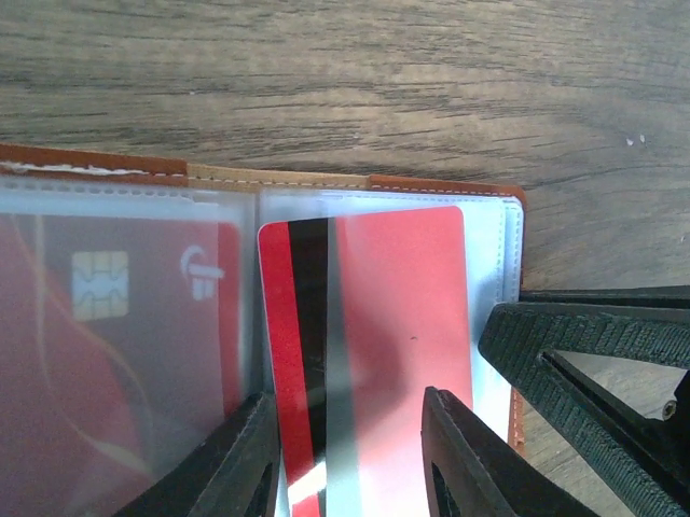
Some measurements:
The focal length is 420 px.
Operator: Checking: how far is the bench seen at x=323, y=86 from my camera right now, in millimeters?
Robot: 100 millimeters.
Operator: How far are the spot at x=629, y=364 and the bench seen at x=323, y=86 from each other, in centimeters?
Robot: 16.2 centimeters.
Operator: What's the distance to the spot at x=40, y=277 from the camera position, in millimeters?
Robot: 75 millimeters.
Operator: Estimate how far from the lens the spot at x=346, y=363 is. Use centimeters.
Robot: 9.8 centimeters.
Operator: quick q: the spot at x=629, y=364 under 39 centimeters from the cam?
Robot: Yes.
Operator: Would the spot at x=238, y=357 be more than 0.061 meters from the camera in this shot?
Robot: Yes.
